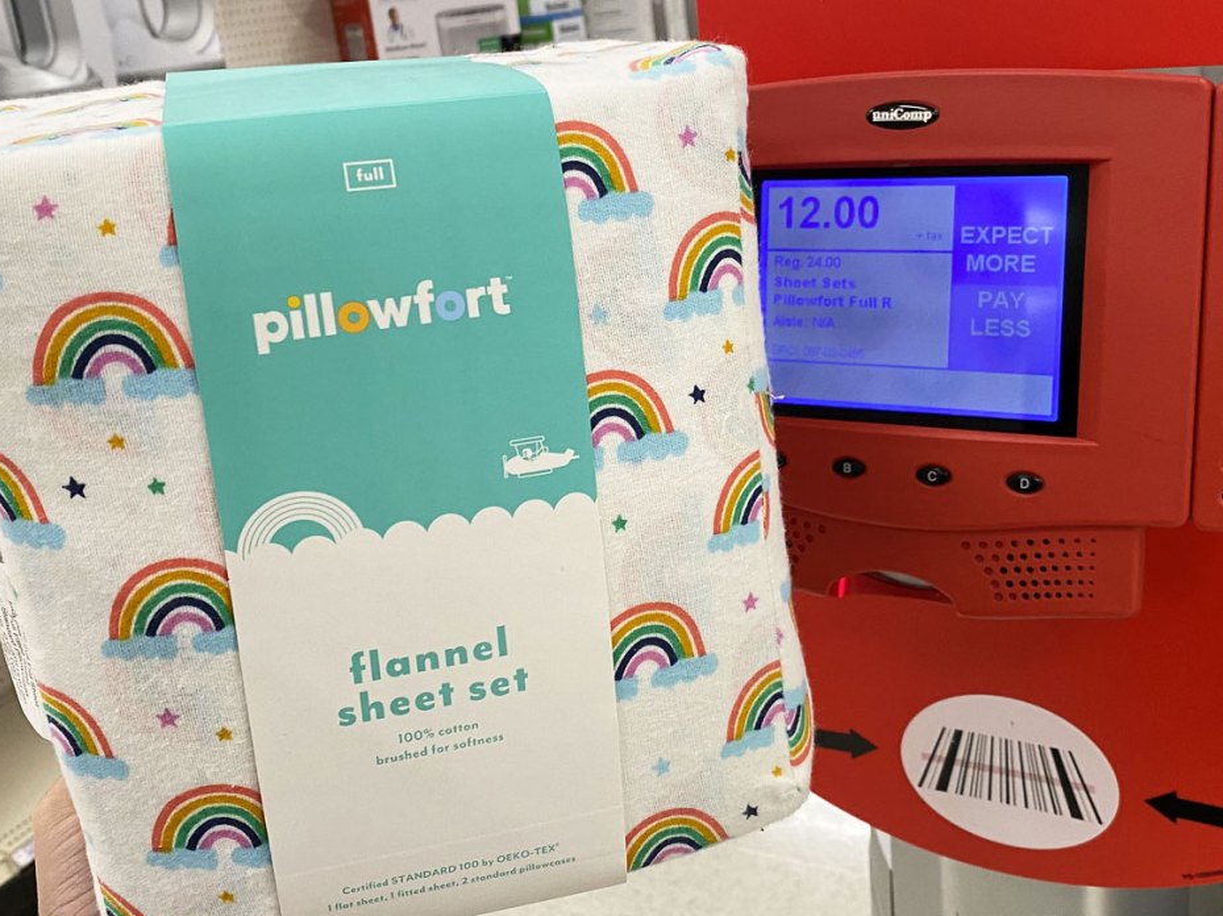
Query: What's the actual width across the blue display screen at 926,294? Answer in a sentence.
Result: The breadth of the blue display screen at 926,294 is about 13 cm.
Query: What's the actual width across the teal paper label band at 399,483? Answer in a sentence.
Result: The breadth of the teal paper label band at 399,483 is about 13 cm.
Query: What's the actual width across the red scanner housing at 1114,362? Answer in a sentence.
Result: The breadth of the red scanner housing at 1114,362 is about 22 cm.
Query: What is the real-world size of the teal paper label band at 399,483 at its longest? Answer in a sentence.
Result: Measured end to end, the teal paper label band at 399,483 is approximately 29 cm.
Query: I want the one farther from the camera, the red scanner housing at 1114,362 or the teal paper label band at 399,483. Answer in a sentence.
Result: Looking at the red scanner housing at 1114,362 and the teal paper label band at 399,483, the one further back is the red scanner housing.
Query: The teal paper label band at 399,483 is how far from the sheet set package at 148,481? Answer in a sentence.
Result: A string stretched from the sheet set package at 148,481 to the teal paper label band at 399,483 would measure 8 cm.
